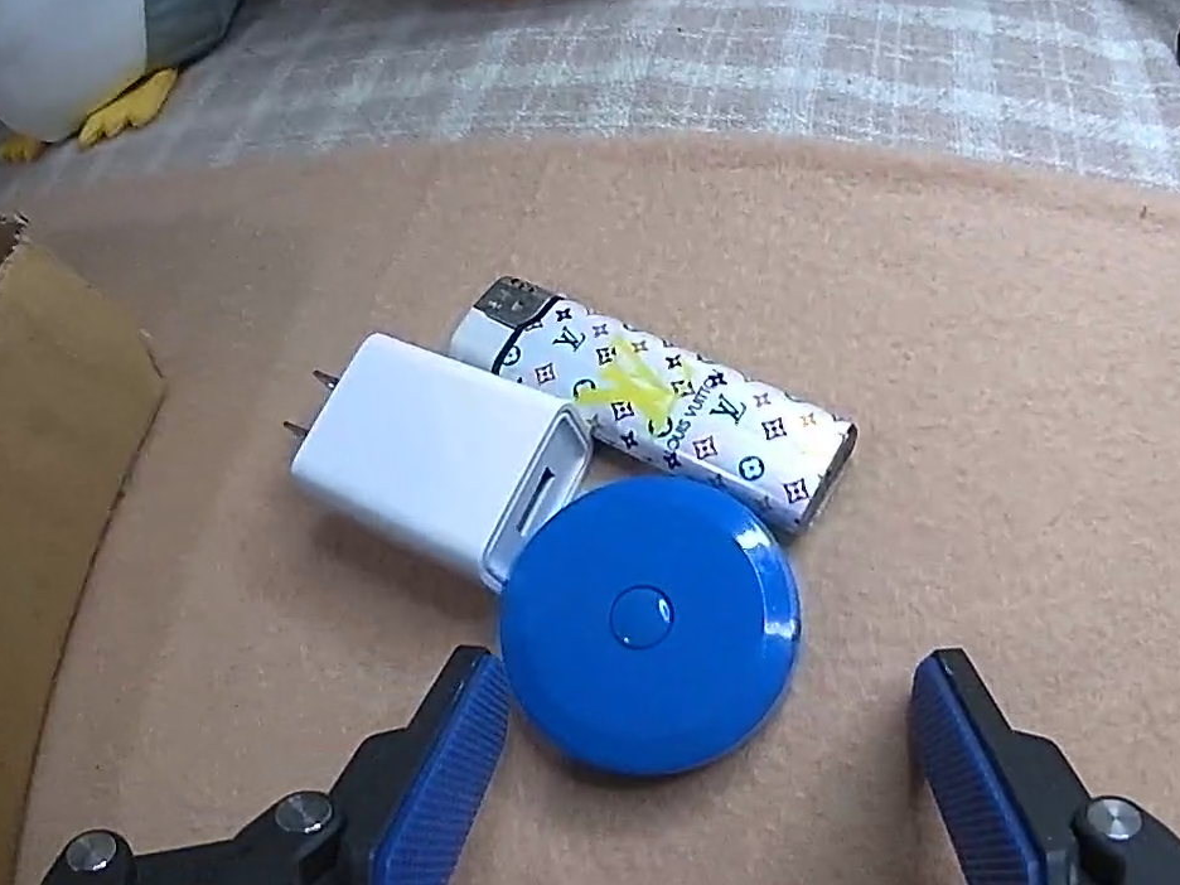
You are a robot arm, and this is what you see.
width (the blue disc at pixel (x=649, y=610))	4.8 centimeters
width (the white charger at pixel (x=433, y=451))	3.4 centimeters
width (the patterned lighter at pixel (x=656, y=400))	2.3 centimeters
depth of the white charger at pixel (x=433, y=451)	12.9 centimeters
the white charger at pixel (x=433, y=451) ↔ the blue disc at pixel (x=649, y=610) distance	4.7 centimeters
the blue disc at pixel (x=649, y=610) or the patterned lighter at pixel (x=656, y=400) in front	the blue disc
